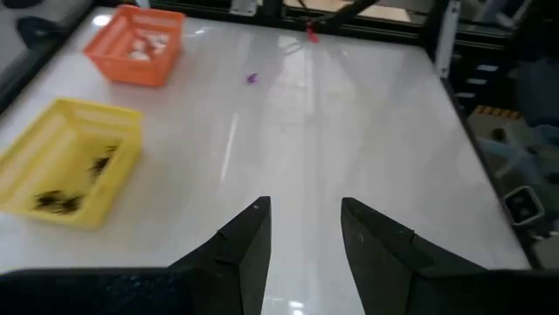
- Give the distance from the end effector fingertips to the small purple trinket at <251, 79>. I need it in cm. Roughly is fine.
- Approx. 43 cm.
